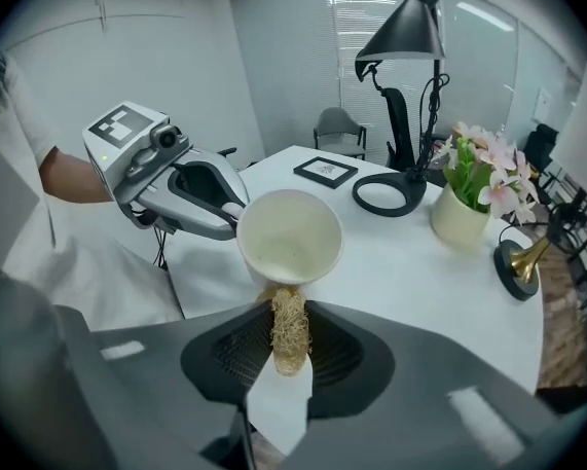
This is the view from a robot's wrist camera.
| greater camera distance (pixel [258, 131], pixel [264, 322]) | Pixel [258, 131] |
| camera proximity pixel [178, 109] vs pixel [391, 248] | Pixel [391, 248] |
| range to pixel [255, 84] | 1.382 m |
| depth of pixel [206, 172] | 0.145 m |
